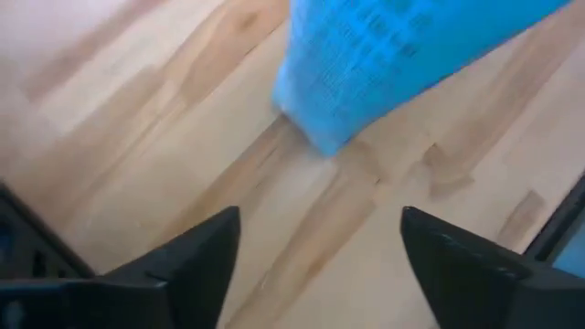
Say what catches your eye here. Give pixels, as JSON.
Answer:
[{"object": "box", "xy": [392, 55]}]

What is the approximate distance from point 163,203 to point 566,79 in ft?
0.998

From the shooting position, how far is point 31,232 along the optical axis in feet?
0.562

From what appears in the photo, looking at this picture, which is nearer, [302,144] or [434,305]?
[434,305]

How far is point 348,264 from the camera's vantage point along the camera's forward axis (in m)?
0.196

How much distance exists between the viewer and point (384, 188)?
202 mm

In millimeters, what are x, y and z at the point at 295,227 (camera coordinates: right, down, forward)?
(0, 39, 195)

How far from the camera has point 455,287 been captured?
76 mm

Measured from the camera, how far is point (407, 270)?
7.84 inches

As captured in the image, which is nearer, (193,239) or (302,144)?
(193,239)

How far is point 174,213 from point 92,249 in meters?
0.053

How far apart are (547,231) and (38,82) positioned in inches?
14.01

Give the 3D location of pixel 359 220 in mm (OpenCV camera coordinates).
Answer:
(43, 36, 199)

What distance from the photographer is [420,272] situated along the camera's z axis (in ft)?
0.307

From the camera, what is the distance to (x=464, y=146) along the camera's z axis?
0.210 m

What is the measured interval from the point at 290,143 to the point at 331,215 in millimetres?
55

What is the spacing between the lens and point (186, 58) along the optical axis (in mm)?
197

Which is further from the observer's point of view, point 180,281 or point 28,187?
point 28,187
